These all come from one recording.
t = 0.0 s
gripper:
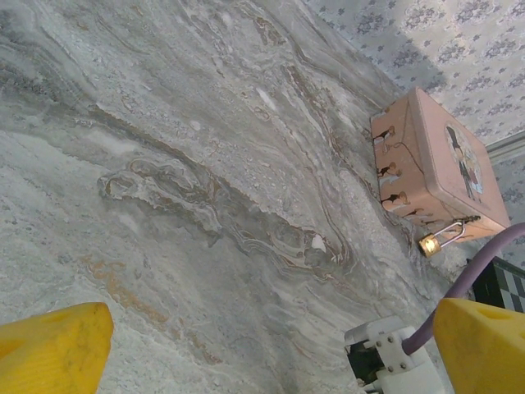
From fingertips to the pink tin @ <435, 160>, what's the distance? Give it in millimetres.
404 mm
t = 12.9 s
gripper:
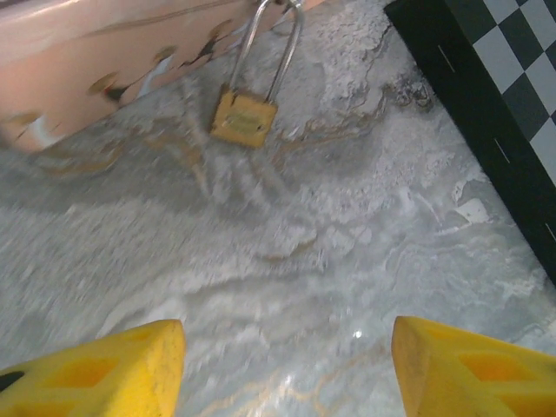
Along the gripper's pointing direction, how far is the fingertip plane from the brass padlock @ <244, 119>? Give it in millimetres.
104 mm
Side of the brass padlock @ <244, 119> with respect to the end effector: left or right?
left
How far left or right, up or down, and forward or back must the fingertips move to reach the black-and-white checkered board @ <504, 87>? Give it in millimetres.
right 151 mm / up 47 mm / forward 181 mm
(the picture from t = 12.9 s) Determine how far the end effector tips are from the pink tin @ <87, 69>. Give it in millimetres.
109 mm
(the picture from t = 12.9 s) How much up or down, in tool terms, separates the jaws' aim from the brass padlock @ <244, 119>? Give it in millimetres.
up 39 mm
